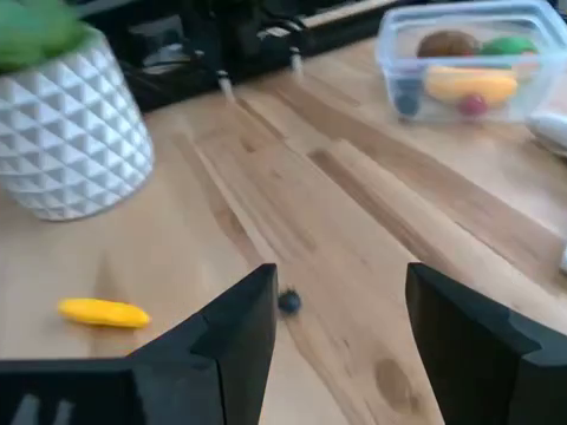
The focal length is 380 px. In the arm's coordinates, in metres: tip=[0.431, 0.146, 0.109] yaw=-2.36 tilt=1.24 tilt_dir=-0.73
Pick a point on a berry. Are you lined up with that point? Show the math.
Berry: at (288, 302)
Where the gripper would land, going straight down: below the image
Offset right in the image ≈ -0.041 m
Offset up in the image ≈ 0.070 m
Image right, in the arm's axes = (cos(yaw), sin(yaw)) = (cos(-2.36), sin(-2.36)) = (-0.710, -0.704)
Image up, in the arm's axes = (-sin(yaw), cos(yaw)) = (0.704, -0.710)
Move = offset right * image right + offset up * image up = -0.041 * (-0.710, -0.704) + 0.070 * (0.704, -0.710) = (0.078, -0.021) m
Goal = tip + move = (0.431, 0.146) + (0.078, -0.021) = (0.509, 0.125) m
Length of the move = sqrt(0.078^2 + (-0.021)^2) = 0.081 m
Lined up (within 0.02 m)? 0.081 >= 0.02, so no
